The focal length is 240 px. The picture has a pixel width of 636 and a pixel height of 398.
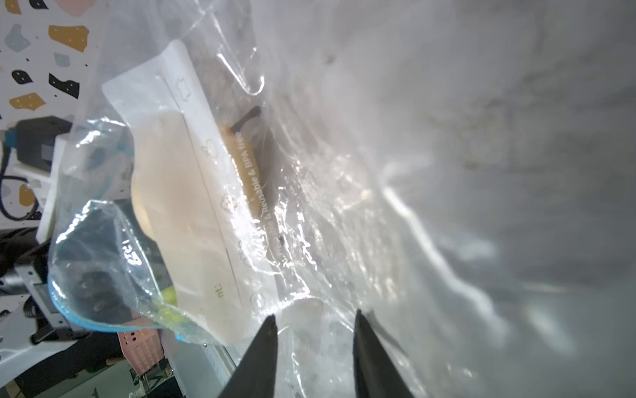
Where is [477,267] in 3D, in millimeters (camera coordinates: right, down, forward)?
(58, 23, 87)

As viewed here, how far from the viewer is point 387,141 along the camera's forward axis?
99mm

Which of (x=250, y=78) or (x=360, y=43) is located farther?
(x=250, y=78)

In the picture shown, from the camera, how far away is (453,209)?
0.289 feet

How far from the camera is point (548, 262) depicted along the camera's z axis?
0.073m

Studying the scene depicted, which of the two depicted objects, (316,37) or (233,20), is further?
(233,20)

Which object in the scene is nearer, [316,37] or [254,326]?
[316,37]

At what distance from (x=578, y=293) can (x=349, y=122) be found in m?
0.094

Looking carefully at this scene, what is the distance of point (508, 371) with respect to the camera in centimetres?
8.8

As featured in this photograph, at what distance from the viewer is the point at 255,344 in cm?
7.7

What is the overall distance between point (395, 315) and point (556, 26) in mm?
112

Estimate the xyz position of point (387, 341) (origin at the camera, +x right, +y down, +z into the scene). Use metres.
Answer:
(0.036, 0.068, 0.123)

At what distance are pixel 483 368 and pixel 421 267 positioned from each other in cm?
4.0

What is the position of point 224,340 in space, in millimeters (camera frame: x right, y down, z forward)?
(-57, 81, 146)

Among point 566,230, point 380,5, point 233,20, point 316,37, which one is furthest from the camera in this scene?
point 233,20

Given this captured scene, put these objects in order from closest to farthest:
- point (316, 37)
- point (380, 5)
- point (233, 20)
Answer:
point (380, 5) → point (316, 37) → point (233, 20)

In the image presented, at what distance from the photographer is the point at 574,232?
0.222ft

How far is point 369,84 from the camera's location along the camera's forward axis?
0.099 meters

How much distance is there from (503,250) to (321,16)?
116 millimetres

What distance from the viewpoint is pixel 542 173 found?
0.069m

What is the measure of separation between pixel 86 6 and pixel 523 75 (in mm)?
651

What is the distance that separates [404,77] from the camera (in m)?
0.089
